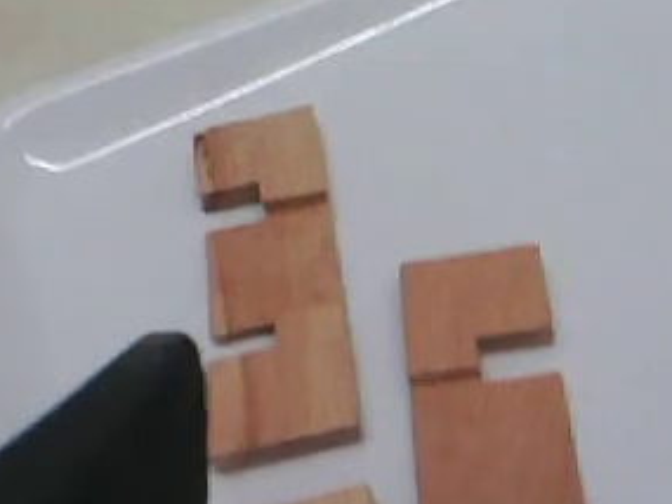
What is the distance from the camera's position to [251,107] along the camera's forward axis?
25.1 centimetres

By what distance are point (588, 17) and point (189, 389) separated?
6.50 inches

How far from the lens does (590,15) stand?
9.88 inches

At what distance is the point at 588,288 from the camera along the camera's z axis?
0.209m

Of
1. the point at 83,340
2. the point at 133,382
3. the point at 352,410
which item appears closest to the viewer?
the point at 133,382

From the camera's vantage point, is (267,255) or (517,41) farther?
(517,41)

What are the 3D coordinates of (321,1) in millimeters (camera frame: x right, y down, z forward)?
(-3, -57, 262)

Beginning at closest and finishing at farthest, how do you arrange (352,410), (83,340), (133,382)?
(133,382)
(352,410)
(83,340)

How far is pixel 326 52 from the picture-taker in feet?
0.846

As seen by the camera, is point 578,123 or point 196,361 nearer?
point 196,361

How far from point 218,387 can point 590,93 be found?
9.7 centimetres

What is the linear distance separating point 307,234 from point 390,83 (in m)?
0.044

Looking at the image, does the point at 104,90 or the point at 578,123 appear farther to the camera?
the point at 104,90

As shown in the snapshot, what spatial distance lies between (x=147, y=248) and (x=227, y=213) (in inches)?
0.66

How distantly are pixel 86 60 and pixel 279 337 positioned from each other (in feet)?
0.332

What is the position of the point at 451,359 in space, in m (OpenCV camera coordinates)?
(0.020, 0.018, 0.200)

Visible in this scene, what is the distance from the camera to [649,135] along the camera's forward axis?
227 millimetres

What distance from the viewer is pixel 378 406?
0.663ft

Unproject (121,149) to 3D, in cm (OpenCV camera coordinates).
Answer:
(-4.5, -2.2, 25.0)

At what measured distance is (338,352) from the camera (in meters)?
0.206

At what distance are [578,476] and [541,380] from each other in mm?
18

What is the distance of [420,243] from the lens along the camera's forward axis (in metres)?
0.221

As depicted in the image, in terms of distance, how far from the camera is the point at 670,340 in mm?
199
